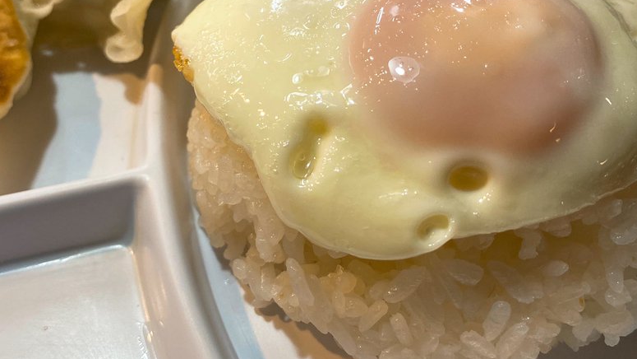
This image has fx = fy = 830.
Q: Distance of the fried egg from the lens? Answer in a sentence.
A: It's 5.7 in away.
Q: Estimate the real-world distance between the cooked white rice at (460, 279) and the egg yolk at (473, 58). Answer in a sentence.
A: I'd say 1.7 in.
